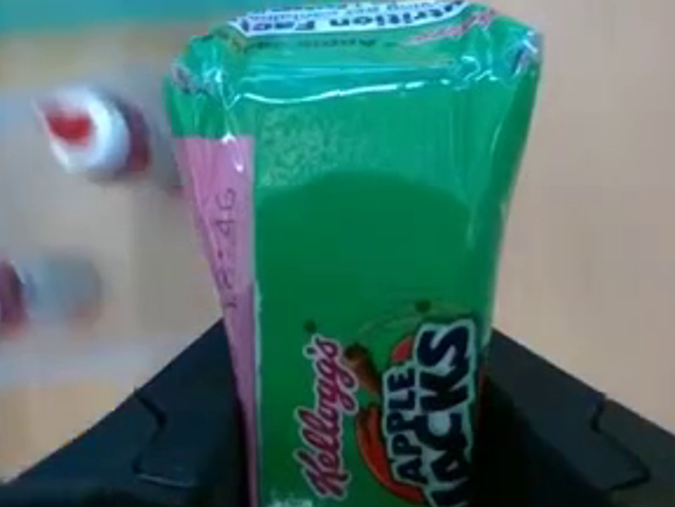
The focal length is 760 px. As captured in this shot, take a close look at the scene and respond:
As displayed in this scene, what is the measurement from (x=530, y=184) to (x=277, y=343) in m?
0.298

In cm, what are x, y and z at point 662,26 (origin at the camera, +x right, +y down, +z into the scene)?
(14.2, -10.0, 33.9)

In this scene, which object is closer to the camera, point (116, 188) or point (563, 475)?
point (563, 475)

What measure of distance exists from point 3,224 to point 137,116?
0.137 meters

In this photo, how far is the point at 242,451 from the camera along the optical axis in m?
0.076

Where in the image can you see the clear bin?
[19, 268]

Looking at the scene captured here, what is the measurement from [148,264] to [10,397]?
0.351 ft

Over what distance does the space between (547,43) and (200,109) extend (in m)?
0.312

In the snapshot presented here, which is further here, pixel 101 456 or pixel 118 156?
pixel 118 156

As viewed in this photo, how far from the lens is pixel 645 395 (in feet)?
1.130

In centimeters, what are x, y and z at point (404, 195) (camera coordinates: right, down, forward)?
(0.6, -0.5, 6.6)

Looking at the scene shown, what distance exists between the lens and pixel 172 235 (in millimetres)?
379

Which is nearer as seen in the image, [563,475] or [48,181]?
[563,475]

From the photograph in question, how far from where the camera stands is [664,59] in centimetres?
33.9

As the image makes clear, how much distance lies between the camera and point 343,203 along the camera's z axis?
66 mm

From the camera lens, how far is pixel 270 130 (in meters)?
0.064

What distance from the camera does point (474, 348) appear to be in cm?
7.2

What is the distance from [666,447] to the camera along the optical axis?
6.9 centimetres
